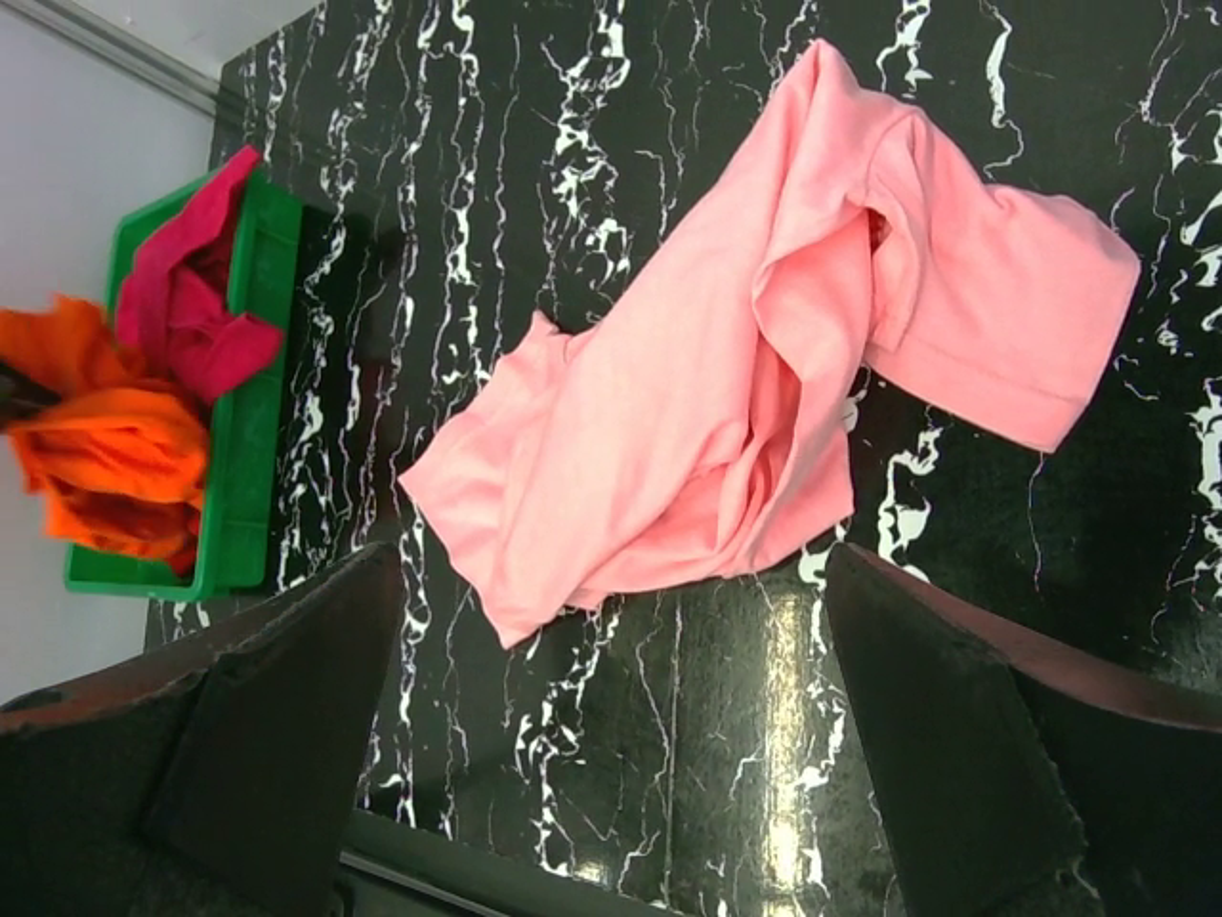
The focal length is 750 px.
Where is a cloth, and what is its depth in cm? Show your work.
Location: (663, 447)
Endpoints: (569, 604), (996, 185)
Apparent size = sqrt((996 - 569)**2 + (604 - 185)**2) = 598 px
Physical size ~ 29.9 cm
Distance from the camera = focal length * physical size / apparent size = 750 * 29.9 / 598 = 37.5 cm
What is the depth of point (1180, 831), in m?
0.06
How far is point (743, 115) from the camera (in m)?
0.43
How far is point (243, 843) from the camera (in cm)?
8.8
